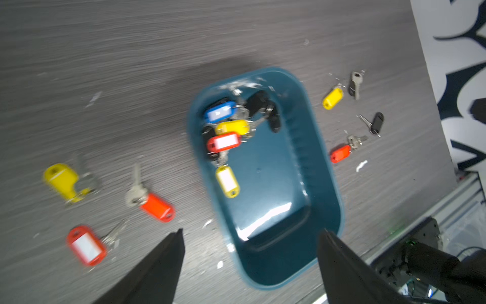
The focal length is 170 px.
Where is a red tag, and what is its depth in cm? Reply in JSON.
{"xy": [86, 246], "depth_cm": 20.2}
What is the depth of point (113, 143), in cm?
21.9
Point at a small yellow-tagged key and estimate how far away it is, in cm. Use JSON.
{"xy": [238, 126], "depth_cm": 24.7}
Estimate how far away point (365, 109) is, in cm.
34.9
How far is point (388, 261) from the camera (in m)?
0.332
